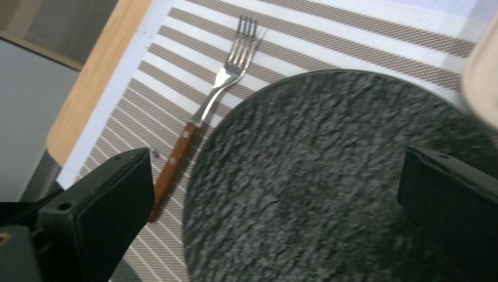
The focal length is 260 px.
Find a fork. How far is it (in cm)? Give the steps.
Location: (230, 73)
Edges: (152, 221), (255, 20)
Size in the image = sqrt((255 - 152)**2 + (221 - 20)**2) = 226 px
True size ~ 20.9 cm
Distance = focal length * true size / size in the image = 260 * 20.9 / 226 = 24.0 cm
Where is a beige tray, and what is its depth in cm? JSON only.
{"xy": [479, 78], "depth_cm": 15.8}
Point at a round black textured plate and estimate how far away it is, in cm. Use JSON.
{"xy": [295, 217], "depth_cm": 18.0}
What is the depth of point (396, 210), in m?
0.16
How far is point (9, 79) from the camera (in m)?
1.01
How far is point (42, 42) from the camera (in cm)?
107.7
